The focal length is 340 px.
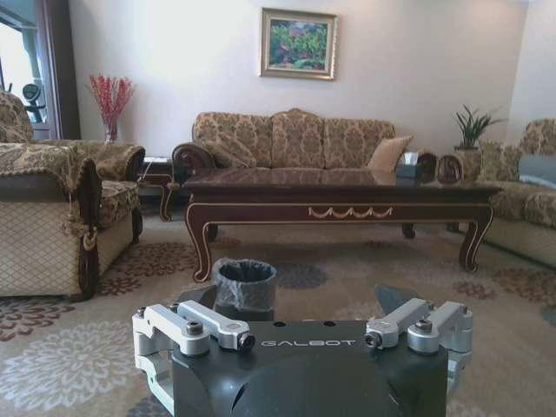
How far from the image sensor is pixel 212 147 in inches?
113.33

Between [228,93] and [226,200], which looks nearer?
[226,200]

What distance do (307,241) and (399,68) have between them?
2491mm

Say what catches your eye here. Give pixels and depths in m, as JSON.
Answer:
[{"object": "table", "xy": [339, 195], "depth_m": 1.773}, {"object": "bin", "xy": [245, 284], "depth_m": 1.128}]

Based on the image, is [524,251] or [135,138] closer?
[524,251]

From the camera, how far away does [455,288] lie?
1768 mm

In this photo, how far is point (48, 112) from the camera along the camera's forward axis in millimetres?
3009

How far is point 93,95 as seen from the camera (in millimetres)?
3405

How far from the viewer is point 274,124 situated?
3474 mm

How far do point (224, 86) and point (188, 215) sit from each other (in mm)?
2316

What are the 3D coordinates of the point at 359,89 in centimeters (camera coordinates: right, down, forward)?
(88.5, -137.7, 376.1)

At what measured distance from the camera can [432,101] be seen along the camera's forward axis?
12.791ft

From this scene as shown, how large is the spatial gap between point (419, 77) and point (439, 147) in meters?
0.83

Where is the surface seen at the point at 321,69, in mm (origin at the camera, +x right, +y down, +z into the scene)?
(451, -1546, 3661)

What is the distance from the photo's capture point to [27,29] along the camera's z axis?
288.8cm

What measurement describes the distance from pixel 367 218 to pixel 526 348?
864 millimetres

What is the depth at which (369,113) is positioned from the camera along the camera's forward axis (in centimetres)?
383.0

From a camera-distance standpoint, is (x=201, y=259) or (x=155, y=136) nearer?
(x=201, y=259)
